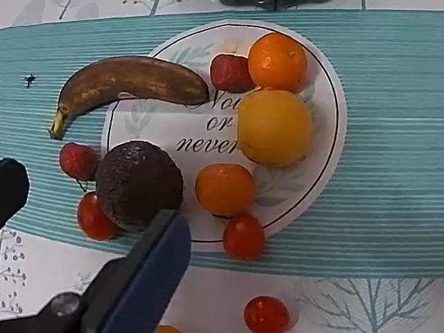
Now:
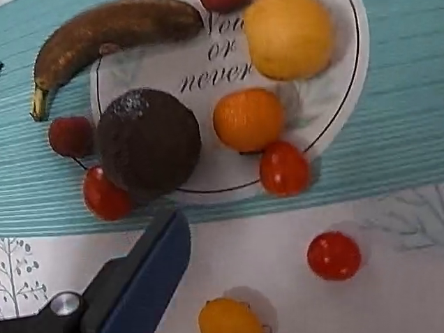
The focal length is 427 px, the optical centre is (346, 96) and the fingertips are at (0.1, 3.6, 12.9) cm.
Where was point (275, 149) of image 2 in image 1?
[241, 218]
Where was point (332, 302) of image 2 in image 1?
out of view
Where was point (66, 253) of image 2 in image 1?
[52, 256]
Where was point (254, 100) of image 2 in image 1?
[233, 174]
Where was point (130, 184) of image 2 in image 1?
[116, 217]
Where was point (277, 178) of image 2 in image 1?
[237, 242]
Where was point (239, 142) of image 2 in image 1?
[213, 205]
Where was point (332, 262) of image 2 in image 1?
[264, 322]
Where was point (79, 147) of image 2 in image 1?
[82, 172]
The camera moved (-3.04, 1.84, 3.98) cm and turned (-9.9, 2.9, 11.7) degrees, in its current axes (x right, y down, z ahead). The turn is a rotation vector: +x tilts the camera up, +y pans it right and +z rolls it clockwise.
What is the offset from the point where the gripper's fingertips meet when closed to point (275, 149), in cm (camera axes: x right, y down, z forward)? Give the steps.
Same point in image 1: (241, 218)
Lens distortion: too large to triangulate
Estimated depth ≈ 22.7 cm
Right of the camera = (x - centre x) × depth / focal length = (275 - 346) × 22.7 / 427 = -3.8 cm
Down from the camera = (y - centre y) × depth / focal length = (149 - 96) × 22.7 / 427 = 2.8 cm
Offset = (right, down, depth) - fingertips = (-3.8, 2.8, 22.7) - (0.1, 3.6, 12.9) = (-3.9, -0.8, 9.8) cm
If I closed now, would that point be between the fingertips? no
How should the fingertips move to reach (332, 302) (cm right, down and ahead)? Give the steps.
Same point in image 1: out of view, so can't triangulate
Estimated depth ≈ 21.4 cm
Right of the camera ≈ -0.7 cm
Down from the camera ≈ 11.3 cm
Offset = (right, down, depth) - fingertips = (-0.7, 11.3, 21.4) - (0.1, 3.6, 12.9) = (-0.8, 7.7, 8.5) cm
If I closed now, would that point be between the fingertips? no
